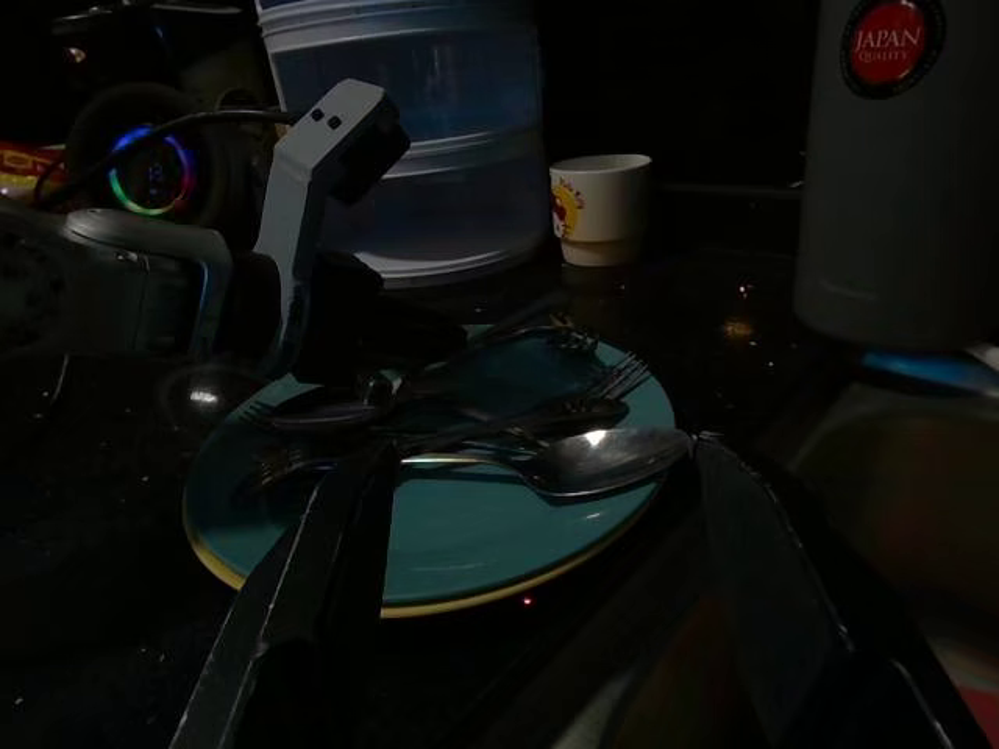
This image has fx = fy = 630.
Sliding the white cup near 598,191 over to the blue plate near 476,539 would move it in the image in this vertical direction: down.
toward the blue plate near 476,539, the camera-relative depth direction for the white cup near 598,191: closer
